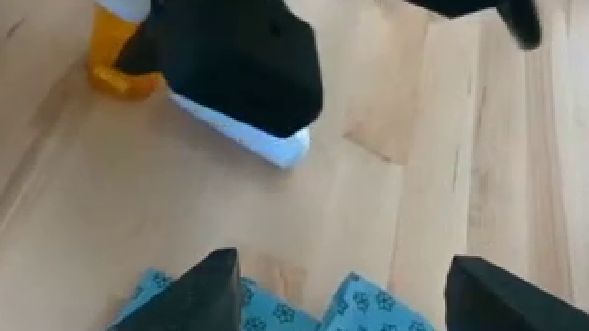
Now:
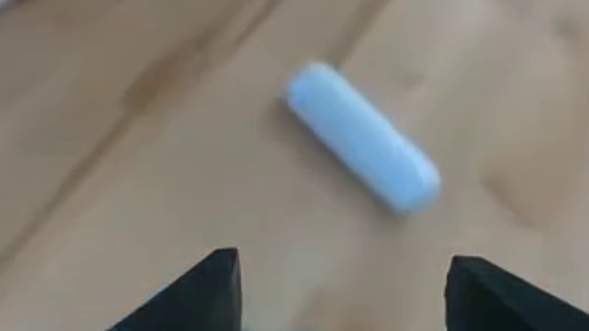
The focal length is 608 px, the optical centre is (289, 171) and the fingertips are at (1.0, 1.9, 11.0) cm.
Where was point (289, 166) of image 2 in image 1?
[180, 150]
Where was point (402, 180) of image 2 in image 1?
[285, 147]
